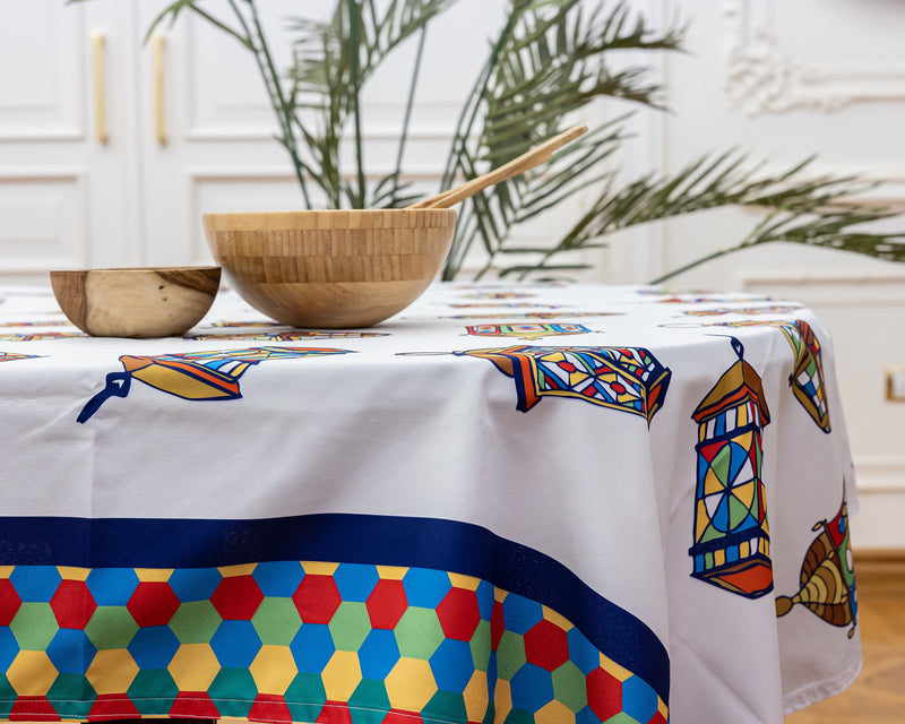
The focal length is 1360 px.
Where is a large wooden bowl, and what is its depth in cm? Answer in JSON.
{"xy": [330, 261], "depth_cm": 143.6}
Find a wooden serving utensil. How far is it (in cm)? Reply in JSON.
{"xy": [501, 171], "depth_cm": 153.5}
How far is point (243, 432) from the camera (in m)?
1.196
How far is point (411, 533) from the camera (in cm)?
120.0
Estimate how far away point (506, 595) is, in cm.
123.1
